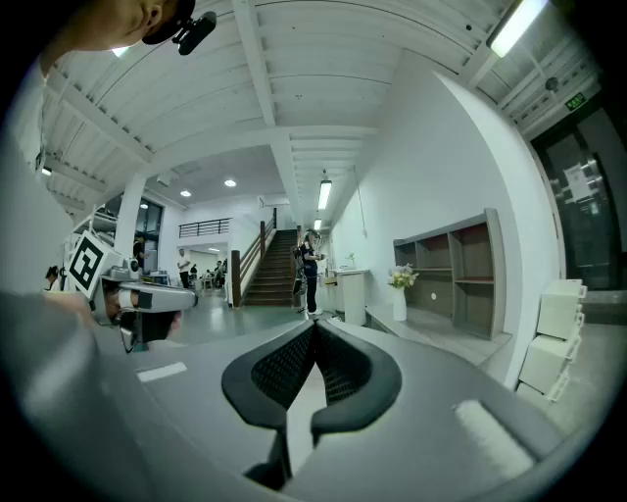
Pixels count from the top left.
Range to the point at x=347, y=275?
Roughly 186.4 cm from the viewpoint.
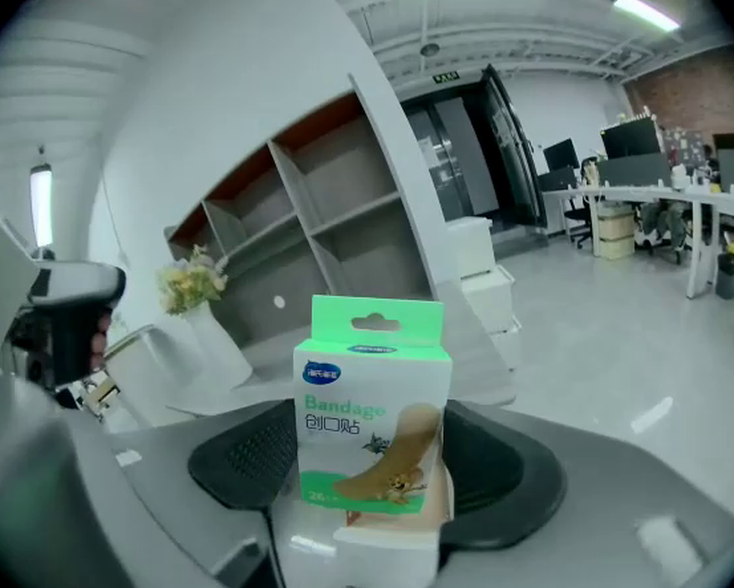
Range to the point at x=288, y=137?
Roughly 44.0 cm from the viewpoint.
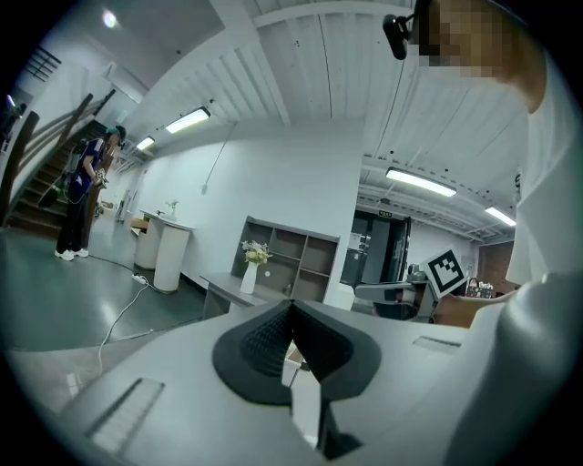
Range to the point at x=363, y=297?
Roughly 21.5 cm from the viewpoint.
